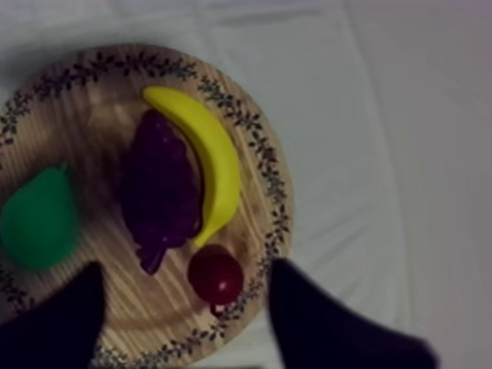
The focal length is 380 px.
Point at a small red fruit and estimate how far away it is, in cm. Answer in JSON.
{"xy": [215, 276], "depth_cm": 32.5}
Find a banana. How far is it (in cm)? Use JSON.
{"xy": [210, 157], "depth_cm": 32.0}
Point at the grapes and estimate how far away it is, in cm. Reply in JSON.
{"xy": [159, 186], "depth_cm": 29.2}
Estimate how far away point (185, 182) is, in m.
0.30
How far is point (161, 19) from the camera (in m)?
0.34
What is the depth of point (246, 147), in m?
0.36
